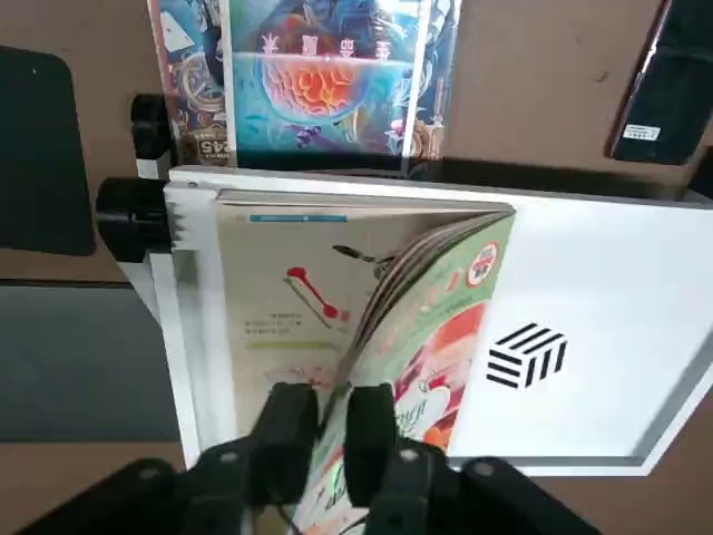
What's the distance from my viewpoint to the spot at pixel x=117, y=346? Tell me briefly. Estimated at 16.5 inches.
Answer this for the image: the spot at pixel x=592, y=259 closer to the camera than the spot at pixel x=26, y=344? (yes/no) Yes.
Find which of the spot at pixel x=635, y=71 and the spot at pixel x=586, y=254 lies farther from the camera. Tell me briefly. The more distant is the spot at pixel x=635, y=71.
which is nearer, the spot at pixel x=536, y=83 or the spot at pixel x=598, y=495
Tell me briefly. Looks like the spot at pixel x=536, y=83.
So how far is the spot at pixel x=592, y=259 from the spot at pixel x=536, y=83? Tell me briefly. Estimated: 5.9 inches.
